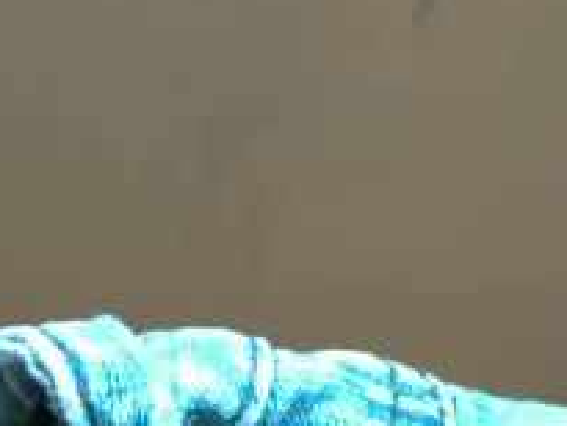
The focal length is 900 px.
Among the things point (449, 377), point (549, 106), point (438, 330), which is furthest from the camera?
point (449, 377)

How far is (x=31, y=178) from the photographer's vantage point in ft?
2.054

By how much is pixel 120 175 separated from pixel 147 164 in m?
0.022

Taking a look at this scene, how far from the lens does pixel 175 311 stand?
777mm

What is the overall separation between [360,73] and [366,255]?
20.3 cm

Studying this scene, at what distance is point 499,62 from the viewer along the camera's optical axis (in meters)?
0.725

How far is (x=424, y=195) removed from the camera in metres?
0.798

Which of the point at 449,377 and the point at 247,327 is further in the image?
the point at 449,377

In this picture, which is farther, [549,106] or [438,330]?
[438,330]

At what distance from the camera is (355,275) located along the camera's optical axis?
2.741 ft

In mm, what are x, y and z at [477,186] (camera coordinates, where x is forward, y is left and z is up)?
(816, -164, 25)

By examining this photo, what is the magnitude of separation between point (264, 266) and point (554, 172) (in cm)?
27.7

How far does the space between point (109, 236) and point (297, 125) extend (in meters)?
0.168

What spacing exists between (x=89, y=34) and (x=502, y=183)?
416 millimetres

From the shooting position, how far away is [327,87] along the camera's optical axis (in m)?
0.675

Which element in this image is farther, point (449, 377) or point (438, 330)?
point (449, 377)

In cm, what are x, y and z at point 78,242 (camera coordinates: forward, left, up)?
(68.2, 15.8, -2.2)

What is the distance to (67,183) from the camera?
0.641 metres

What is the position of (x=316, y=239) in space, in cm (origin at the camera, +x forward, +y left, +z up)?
(78.4, -2.5, -2.1)

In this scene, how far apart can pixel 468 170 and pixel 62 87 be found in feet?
1.225

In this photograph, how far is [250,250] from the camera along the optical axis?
762 millimetres

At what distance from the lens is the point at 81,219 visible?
67.0cm

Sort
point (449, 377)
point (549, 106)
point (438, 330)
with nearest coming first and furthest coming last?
point (549, 106) → point (438, 330) → point (449, 377)
